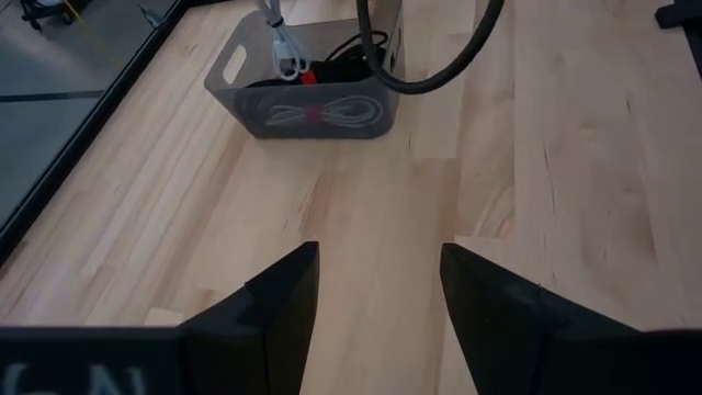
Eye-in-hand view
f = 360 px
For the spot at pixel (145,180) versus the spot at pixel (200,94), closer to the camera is the spot at pixel (145,180).
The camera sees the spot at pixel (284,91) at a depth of 34.9 centimetres.
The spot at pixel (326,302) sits 29.8 centimetres from the camera.
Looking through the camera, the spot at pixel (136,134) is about 50.9 centimetres away.
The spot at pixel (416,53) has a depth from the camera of 43.7 centimetres.
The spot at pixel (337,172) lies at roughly 36.8 centimetres from the camera.
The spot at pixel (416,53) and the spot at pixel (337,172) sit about 19.3 centimetres from each other.
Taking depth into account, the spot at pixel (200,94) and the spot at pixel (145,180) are 15.2 centimetres apart.
